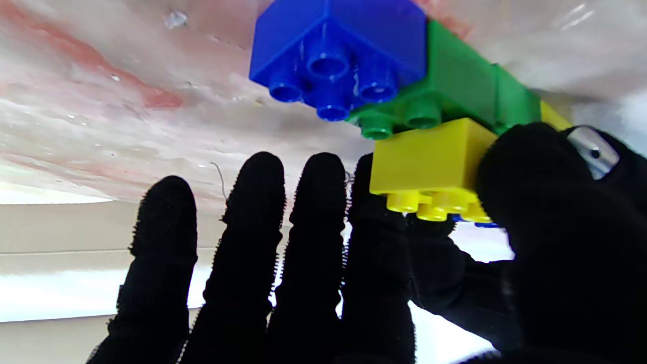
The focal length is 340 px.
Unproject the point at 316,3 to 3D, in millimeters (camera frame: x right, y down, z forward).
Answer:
(-2, -37, 70)

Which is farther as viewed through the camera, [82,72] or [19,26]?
[82,72]

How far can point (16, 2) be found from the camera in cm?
8.8

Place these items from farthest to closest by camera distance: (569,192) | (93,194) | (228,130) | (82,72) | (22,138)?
(93,194), (22,138), (228,130), (82,72), (569,192)

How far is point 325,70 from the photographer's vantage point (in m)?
0.076

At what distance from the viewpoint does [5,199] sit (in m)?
0.364

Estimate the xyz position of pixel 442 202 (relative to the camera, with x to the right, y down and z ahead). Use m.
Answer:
(0.031, 0.005, 0.094)

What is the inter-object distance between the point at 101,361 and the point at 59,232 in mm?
401

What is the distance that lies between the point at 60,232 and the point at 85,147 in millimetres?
245

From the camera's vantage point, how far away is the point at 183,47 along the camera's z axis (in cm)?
10.6

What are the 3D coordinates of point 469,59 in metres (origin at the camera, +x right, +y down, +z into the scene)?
(0.040, -0.034, 0.098)

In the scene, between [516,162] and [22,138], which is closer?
[516,162]

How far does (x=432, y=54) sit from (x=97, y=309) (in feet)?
1.553

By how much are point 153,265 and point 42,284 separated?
39.0 cm

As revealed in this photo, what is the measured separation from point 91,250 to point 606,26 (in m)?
0.479

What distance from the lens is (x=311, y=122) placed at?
0.156 m

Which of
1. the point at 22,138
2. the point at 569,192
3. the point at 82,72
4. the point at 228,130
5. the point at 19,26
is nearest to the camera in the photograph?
the point at 569,192

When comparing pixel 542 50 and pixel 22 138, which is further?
pixel 22 138

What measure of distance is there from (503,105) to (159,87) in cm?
12.3

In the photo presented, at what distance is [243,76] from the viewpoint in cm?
12.1

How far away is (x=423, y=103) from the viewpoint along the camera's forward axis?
89 millimetres

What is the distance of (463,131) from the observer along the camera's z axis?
0.089m

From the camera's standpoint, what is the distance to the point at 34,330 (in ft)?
1.171
